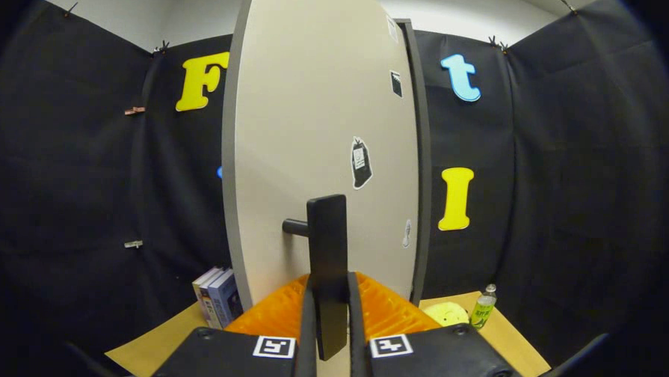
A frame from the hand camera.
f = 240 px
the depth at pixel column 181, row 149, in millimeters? 321 mm
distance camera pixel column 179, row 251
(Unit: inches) 13.2 in
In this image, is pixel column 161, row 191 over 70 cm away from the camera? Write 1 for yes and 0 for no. 0
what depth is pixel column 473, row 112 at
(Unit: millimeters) 325 mm
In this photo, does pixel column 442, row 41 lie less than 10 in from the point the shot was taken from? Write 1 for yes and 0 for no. 0
